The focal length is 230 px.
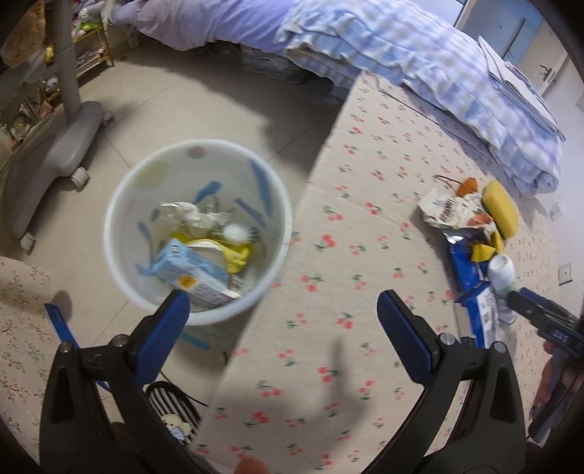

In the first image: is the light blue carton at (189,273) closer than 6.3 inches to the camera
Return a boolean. false
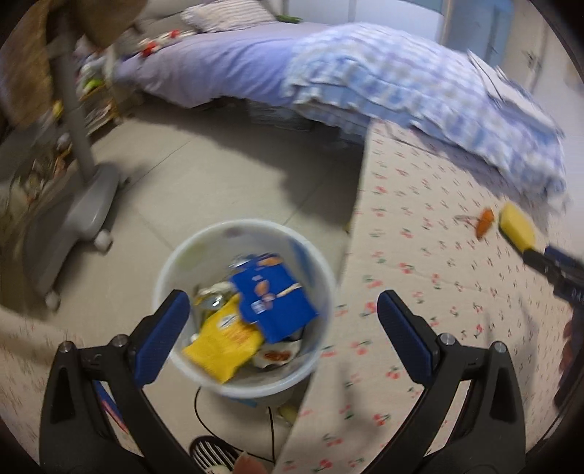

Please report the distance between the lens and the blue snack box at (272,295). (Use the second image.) 9.5 inches
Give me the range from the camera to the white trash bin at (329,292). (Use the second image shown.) 8.1 inches
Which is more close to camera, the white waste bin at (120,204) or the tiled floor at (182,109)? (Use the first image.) the white waste bin
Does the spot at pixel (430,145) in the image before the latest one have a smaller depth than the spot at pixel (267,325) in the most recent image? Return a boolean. false
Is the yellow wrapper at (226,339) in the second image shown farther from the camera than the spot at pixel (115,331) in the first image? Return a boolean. false
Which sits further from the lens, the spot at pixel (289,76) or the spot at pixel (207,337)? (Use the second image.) the spot at pixel (289,76)
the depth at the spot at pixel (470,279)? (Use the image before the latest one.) 6.8 inches
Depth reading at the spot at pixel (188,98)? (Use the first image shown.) 26.6 inches
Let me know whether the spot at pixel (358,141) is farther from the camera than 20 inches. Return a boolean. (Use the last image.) true
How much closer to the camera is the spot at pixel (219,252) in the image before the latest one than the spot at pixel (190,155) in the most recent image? 19.9 inches
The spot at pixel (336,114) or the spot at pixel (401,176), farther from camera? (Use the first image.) the spot at pixel (336,114)
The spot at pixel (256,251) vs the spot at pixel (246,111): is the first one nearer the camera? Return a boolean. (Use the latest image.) true
